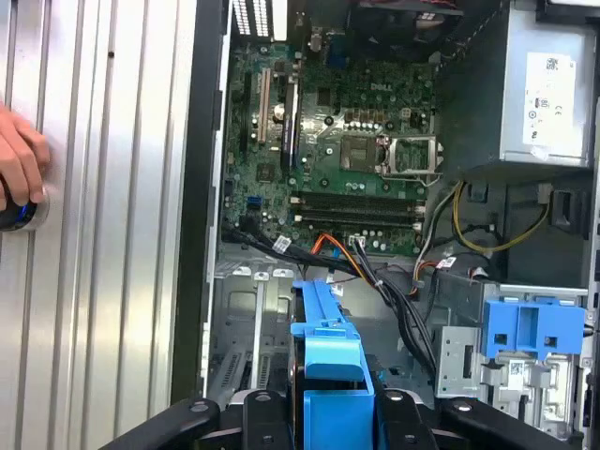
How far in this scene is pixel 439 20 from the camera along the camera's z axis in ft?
1.06

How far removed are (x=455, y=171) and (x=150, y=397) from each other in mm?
451

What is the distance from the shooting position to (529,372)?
1.025 ft

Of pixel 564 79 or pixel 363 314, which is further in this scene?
pixel 363 314

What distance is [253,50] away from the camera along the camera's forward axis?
444 millimetres

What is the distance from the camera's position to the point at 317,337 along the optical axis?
0.13 meters

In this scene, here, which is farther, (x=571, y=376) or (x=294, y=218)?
(x=294, y=218)

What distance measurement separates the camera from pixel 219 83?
29.2cm

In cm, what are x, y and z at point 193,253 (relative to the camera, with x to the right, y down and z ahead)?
(-8.1, 1.8, 28.8)

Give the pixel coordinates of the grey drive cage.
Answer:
(254, 327)

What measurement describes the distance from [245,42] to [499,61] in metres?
0.28

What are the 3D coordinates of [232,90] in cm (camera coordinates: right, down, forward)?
(-7.8, -16.7, 44.2)

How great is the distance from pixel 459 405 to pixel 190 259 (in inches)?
8.72

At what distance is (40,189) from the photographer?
16.83 inches

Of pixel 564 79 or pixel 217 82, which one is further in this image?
pixel 564 79

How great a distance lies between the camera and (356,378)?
0.386 ft

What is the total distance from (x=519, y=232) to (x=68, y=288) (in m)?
0.55

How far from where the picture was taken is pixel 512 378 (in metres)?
0.31
